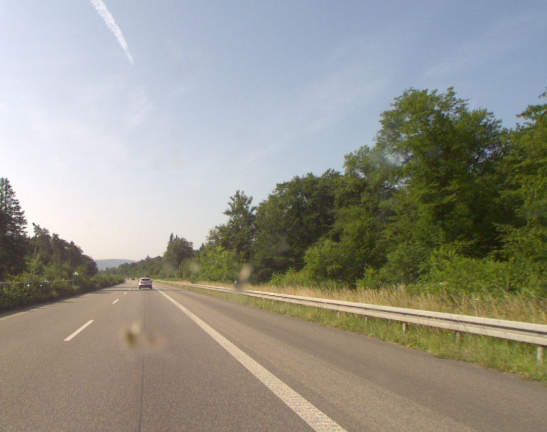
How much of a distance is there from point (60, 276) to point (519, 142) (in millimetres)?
33321

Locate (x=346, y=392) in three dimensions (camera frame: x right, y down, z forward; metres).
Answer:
(0.89, 2.32, 6.74)

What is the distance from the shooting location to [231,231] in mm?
80638

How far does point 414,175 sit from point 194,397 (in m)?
45.9

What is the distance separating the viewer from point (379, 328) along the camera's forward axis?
13.4 metres

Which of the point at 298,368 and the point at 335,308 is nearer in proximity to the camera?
the point at 298,368

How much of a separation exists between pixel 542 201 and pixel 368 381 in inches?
665

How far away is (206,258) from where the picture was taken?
241 feet

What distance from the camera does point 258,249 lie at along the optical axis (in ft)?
252

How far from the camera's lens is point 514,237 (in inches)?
939

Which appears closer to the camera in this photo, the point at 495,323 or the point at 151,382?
the point at 151,382

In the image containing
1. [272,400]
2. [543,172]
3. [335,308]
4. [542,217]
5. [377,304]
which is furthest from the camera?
[543,172]

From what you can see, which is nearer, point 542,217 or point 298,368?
point 298,368

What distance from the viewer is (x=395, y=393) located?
267 inches

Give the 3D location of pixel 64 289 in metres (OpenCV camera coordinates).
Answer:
(-17.23, 5.82, 37.28)

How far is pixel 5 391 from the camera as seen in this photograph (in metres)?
5.74

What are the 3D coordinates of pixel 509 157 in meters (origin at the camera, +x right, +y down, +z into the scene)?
(8.90, -2.10, 23.36)

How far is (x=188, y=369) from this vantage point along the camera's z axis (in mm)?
7851

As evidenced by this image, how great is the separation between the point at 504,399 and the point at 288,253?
67.0m

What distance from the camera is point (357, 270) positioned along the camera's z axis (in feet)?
171

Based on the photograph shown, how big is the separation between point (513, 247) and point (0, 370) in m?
20.1

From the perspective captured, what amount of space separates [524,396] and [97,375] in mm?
5783

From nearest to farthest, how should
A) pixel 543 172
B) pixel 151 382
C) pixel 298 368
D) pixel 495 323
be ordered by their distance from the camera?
pixel 151 382, pixel 298 368, pixel 495 323, pixel 543 172
